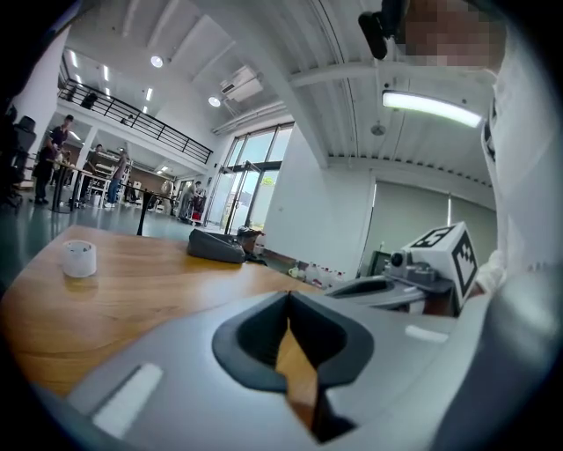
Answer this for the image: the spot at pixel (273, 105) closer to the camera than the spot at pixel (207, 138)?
Yes.
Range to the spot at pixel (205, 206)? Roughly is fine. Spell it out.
Four hundred forty-nine centimetres.
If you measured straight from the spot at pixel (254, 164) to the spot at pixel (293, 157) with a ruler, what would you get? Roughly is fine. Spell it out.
One hundred fifty-eight centimetres.
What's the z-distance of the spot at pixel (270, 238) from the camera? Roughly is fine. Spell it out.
Three hundred twenty-two centimetres.
